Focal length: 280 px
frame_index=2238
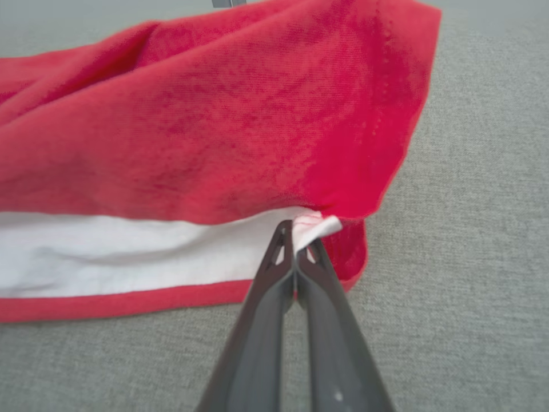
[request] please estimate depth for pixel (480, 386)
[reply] 96 mm.
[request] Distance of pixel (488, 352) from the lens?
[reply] 101 mm.
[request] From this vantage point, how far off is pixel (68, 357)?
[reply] 115 mm.
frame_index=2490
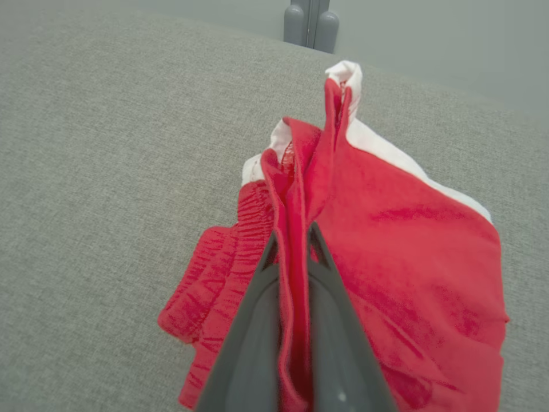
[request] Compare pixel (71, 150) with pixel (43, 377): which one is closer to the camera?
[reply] Pixel (43, 377).
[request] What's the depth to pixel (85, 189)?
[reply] 192 mm.
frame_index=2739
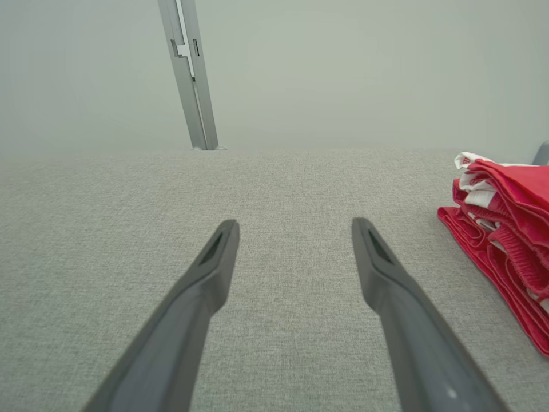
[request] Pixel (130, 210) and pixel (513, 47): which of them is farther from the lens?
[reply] Pixel (513, 47).
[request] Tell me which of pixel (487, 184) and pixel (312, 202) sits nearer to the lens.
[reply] Pixel (487, 184).
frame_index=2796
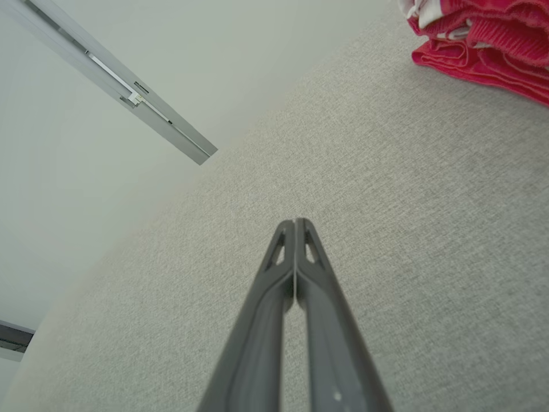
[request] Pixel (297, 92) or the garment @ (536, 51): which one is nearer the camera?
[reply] The garment @ (536, 51).
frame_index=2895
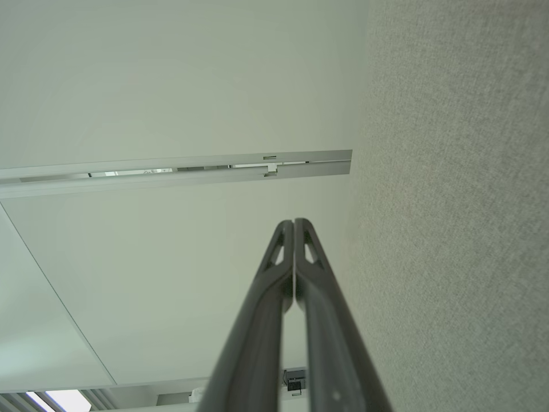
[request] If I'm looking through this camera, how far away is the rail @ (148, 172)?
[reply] 772 mm.
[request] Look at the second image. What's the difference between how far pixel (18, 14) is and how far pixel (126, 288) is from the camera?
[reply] 127 mm.
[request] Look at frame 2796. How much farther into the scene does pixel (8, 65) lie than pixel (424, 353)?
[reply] 467 mm.
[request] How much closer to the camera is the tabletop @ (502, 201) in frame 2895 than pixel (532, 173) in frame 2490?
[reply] 62 mm.
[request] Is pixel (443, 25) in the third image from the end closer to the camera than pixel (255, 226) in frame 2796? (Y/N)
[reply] N.
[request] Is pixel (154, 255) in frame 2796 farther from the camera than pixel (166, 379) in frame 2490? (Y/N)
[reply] Y.
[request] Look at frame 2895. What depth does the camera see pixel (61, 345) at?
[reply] 1115 mm.
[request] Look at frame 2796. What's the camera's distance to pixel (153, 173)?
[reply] 799 mm.
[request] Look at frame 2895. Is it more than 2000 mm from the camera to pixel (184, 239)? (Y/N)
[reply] N.
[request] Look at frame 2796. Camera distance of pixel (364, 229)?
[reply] 175 mm.
